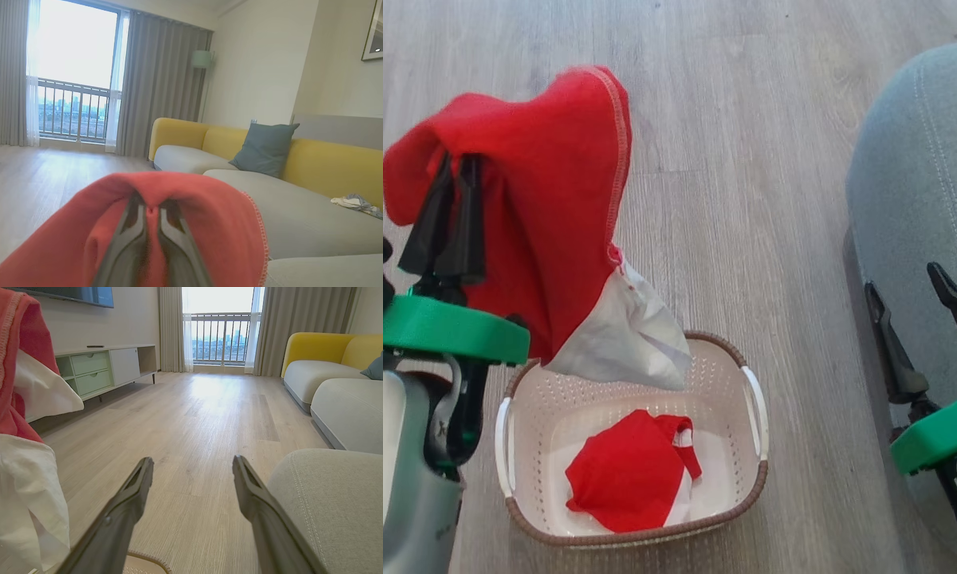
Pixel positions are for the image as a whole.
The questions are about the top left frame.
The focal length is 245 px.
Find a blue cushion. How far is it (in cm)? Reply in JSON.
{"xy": [262, 147], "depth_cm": 186.7}
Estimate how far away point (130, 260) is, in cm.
7.3
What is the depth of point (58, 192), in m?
1.807
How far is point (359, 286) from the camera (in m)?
0.511
